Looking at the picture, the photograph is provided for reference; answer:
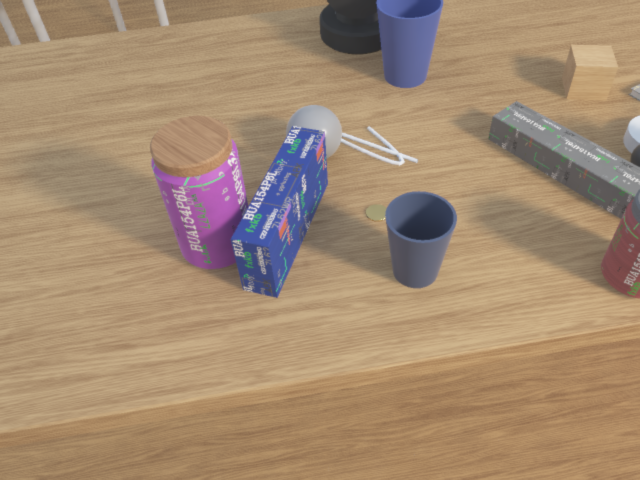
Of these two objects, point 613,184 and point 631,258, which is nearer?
point 631,258

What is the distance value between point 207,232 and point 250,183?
0.495 ft

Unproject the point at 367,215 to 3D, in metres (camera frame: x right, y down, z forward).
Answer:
(0.054, -0.028, 0.686)

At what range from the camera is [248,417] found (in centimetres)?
127.9

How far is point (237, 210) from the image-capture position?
1.979ft

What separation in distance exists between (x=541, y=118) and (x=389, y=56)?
0.217 meters

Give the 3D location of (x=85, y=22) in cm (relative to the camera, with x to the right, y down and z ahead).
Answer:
(-93.7, -86.9, 243.2)

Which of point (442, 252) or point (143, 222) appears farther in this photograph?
point (143, 222)

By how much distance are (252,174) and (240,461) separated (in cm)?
71.0

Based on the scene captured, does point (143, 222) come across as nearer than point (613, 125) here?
Yes

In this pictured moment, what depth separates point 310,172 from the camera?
644mm

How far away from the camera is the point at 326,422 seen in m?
1.263

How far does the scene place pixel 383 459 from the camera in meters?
1.205

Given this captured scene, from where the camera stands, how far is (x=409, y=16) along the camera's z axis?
835 millimetres

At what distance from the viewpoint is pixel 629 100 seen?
2.631 ft

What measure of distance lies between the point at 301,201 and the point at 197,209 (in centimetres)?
11.3

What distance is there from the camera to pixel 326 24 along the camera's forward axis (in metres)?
0.904
